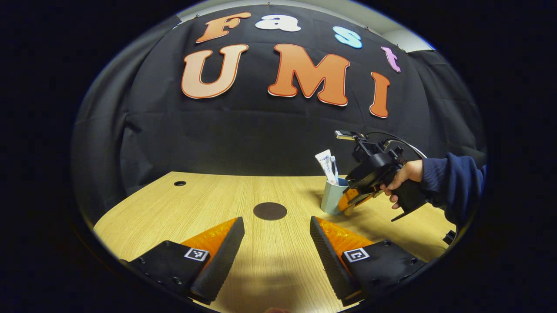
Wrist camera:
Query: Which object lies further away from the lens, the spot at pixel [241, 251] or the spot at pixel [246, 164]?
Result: Seen from the camera, of the spot at pixel [241, 251] and the spot at pixel [246, 164] the further one is the spot at pixel [246, 164].
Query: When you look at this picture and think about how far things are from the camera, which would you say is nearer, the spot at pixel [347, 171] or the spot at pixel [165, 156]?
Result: Of the spot at pixel [347, 171] and the spot at pixel [165, 156], nearest the camera position is the spot at pixel [165, 156].
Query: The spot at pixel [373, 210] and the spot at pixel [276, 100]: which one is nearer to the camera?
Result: Comparing how far the spot at pixel [373, 210] and the spot at pixel [276, 100] are from the camera, the nearer is the spot at pixel [373, 210].
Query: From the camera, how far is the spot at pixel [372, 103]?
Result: The distance between the lens and the spot at pixel [372, 103] is 609 millimeters.
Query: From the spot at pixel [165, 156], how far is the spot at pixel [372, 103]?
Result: In the real scene, the spot at pixel [165, 156] and the spot at pixel [372, 103] are separated by 1183 millimeters, point to point.
